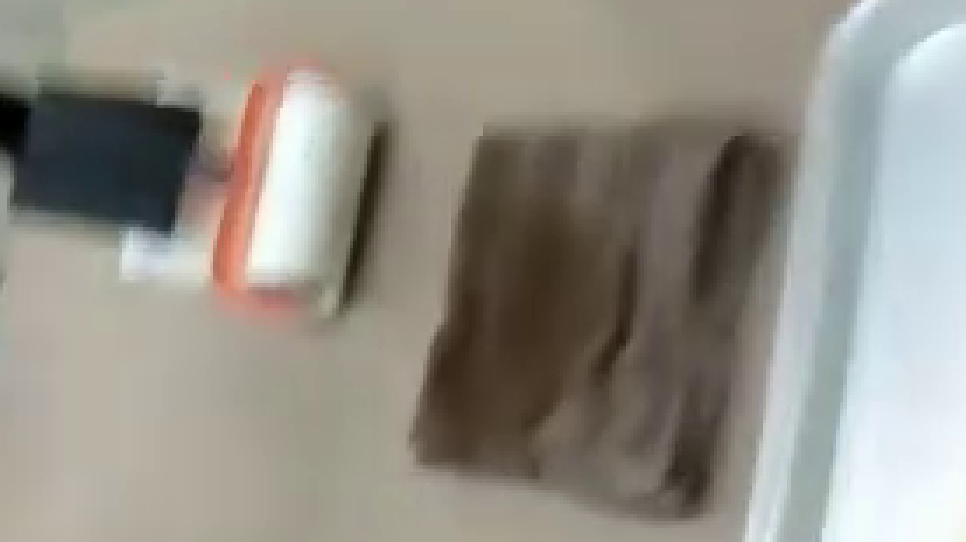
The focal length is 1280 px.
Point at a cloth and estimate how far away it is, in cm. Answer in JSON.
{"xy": [603, 246], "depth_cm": 51.4}
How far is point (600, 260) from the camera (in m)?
0.514
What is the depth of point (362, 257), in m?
0.660
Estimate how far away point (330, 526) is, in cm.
62.3
